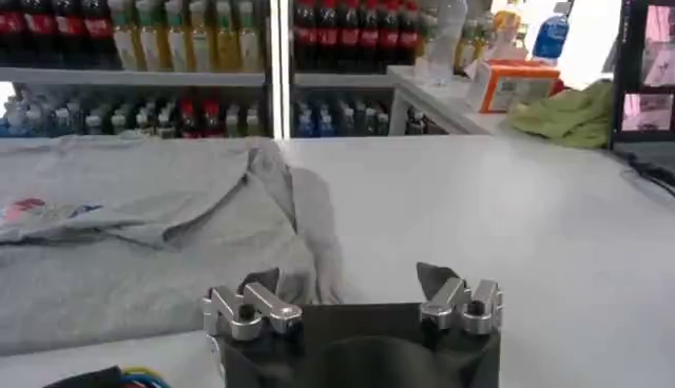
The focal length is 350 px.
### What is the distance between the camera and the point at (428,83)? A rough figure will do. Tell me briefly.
Roughly 35 in from the viewpoint.

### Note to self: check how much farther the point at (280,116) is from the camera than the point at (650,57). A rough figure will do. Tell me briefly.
Approximately 24 in.

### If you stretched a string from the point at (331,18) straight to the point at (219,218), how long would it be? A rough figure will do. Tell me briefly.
The distance is about 40 in.

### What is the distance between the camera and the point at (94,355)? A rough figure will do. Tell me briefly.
8 in or so.

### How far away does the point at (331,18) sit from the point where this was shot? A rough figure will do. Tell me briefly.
Roughly 44 in from the viewpoint.

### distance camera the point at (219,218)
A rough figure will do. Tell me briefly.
Close to 13 in.

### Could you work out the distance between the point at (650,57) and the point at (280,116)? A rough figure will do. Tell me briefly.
Estimated: 36 in.

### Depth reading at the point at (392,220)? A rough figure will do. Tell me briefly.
Somewhere near 13 in.

